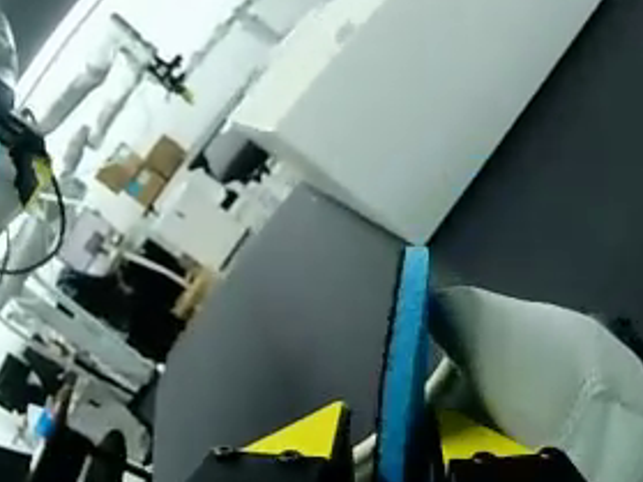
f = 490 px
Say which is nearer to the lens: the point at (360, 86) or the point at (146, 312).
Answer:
point at (360, 86)
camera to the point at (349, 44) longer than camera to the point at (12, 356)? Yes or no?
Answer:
no
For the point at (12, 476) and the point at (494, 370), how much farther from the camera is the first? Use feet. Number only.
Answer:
5.8
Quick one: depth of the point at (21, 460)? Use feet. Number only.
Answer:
6.6
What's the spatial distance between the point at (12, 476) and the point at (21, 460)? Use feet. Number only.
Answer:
0.5
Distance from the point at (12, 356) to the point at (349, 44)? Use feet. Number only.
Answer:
17.4
